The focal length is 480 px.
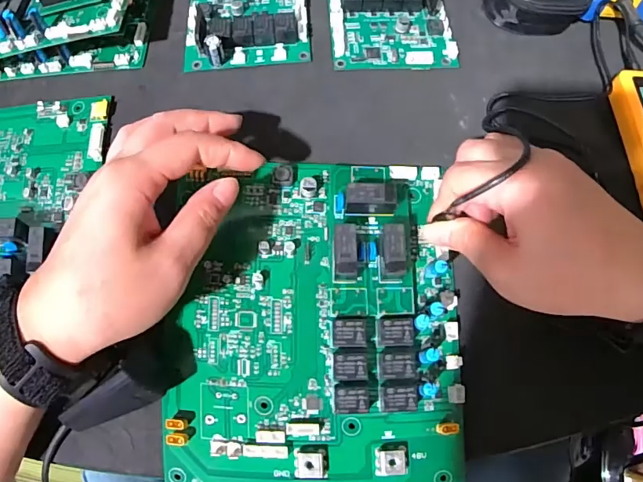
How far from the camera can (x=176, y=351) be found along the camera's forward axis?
265 mm

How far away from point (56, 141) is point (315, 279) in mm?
212

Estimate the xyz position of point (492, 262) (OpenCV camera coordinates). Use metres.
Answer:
(0.084, 0.012, 0.230)

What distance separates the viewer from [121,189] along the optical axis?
0.651 ft

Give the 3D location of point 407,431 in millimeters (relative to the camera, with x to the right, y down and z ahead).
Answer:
(46, 112, 261)

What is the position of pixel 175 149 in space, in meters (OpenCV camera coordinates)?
(-0.069, -0.040, 0.216)

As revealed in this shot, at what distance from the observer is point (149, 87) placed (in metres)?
0.33

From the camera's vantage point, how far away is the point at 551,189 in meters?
0.20

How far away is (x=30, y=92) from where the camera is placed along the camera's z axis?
32.1cm

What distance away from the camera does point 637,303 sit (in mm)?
190

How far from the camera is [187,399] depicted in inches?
10.35

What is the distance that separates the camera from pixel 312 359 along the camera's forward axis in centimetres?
27.3

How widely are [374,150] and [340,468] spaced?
0.658 ft

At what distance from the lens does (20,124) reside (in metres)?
0.31
